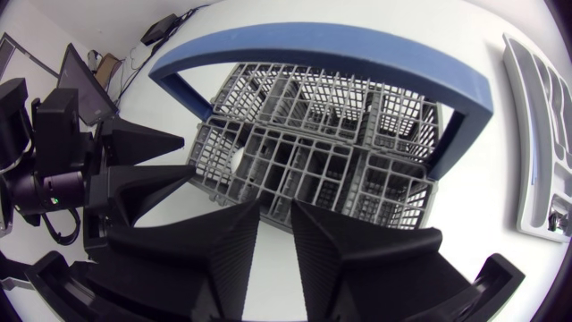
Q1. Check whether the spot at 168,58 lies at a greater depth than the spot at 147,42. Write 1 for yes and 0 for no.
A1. 0

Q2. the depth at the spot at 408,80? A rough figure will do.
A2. about 53 mm

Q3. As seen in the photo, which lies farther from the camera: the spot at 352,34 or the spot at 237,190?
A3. the spot at 237,190

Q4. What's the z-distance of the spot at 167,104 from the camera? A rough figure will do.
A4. about 473 mm

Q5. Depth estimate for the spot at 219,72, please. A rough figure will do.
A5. about 427 mm

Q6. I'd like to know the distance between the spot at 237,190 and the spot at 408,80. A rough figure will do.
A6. about 150 mm

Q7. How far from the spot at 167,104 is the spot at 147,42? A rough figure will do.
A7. about 645 mm

